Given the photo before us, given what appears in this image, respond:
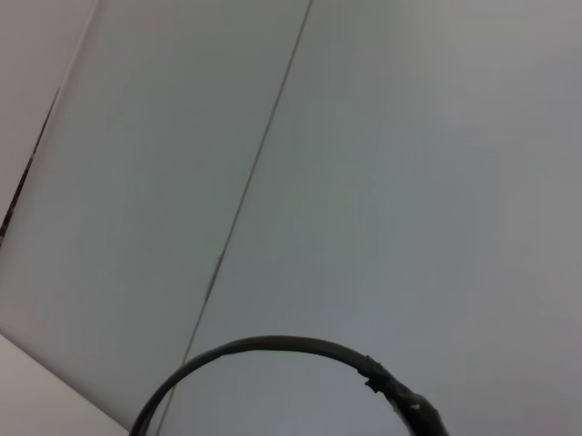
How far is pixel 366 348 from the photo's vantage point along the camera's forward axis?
1.529 ft

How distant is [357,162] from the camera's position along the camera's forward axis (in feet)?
1.666

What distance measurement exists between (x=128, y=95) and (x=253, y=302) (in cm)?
32.4

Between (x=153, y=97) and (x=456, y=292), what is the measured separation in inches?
16.79

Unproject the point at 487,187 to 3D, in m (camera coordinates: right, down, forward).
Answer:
(0.152, -0.025, 0.443)

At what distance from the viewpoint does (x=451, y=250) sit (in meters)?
0.447

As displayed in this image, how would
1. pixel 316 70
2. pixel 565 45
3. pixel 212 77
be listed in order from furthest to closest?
pixel 212 77, pixel 316 70, pixel 565 45

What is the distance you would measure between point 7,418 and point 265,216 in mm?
298

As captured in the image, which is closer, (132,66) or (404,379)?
(404,379)

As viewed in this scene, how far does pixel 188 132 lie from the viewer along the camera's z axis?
24.63 inches

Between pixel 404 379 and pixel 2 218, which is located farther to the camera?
pixel 2 218

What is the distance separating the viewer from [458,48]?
1.577ft

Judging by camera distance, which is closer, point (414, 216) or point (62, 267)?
point (414, 216)

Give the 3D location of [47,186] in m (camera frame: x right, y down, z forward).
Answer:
(-0.335, -0.044, 0.747)

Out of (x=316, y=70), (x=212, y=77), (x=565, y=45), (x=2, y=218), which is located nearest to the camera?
(x=565, y=45)

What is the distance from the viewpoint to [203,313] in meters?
0.567

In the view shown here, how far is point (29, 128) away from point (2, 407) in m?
0.398

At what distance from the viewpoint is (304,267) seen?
51.4 centimetres

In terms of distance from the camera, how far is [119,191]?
669mm

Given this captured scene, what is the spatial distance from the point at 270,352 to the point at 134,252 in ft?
0.725

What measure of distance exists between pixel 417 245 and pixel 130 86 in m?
0.423

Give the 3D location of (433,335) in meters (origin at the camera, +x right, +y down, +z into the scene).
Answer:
(0.108, 0.093, 0.439)

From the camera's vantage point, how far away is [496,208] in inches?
17.14
